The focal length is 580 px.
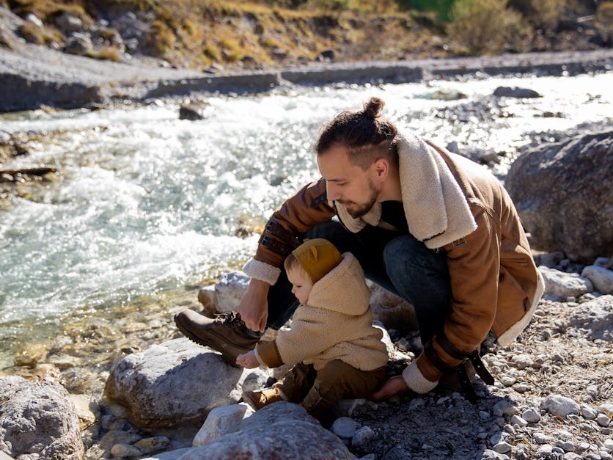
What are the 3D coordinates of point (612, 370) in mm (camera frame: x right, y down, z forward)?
(1335, 614, 2556)

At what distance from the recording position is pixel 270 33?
2726 cm

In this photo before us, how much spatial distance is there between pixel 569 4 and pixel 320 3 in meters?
19.6

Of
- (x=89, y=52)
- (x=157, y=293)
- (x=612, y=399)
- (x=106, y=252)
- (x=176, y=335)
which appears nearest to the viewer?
(x=612, y=399)

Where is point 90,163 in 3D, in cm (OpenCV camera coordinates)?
(-302, -92, 816)

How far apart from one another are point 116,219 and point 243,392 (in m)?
3.85

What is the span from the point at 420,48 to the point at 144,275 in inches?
1066

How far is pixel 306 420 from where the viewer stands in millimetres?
2215

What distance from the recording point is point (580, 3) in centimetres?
4213

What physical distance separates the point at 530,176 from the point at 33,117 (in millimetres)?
10412

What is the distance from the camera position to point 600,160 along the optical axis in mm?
4077

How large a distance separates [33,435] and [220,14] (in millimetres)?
26089

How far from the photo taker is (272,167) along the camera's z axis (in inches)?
318

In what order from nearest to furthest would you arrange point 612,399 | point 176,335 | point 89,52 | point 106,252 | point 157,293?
1. point 612,399
2. point 176,335
3. point 157,293
4. point 106,252
5. point 89,52

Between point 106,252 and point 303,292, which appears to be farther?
point 106,252

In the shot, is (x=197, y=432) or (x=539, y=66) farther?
(x=539, y=66)

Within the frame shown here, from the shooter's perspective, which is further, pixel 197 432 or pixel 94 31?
pixel 94 31

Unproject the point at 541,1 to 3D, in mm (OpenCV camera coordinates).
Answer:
(14709, -14273, 36669)

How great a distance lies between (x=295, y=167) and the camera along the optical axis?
26.5ft

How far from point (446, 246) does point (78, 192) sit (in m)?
5.73

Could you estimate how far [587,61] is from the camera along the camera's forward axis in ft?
67.2

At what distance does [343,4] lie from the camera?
34.2 m

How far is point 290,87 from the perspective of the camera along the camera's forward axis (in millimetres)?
16029
